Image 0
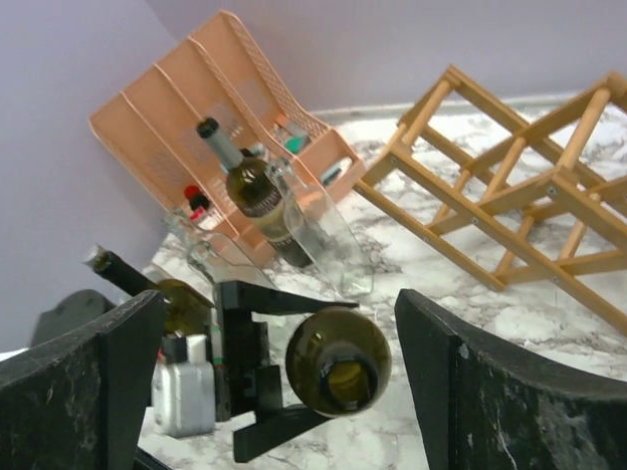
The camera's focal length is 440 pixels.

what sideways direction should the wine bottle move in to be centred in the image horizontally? Right.
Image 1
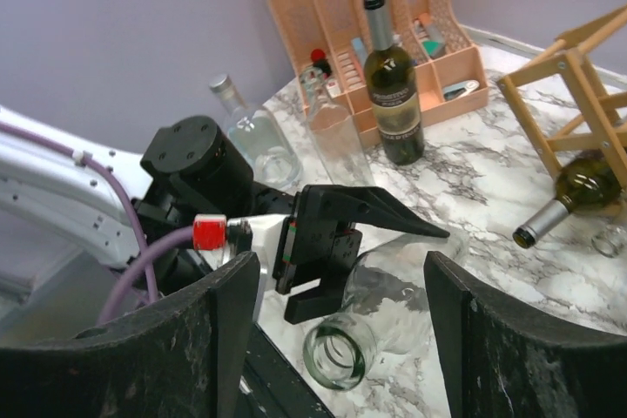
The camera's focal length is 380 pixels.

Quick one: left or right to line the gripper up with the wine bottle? Right.
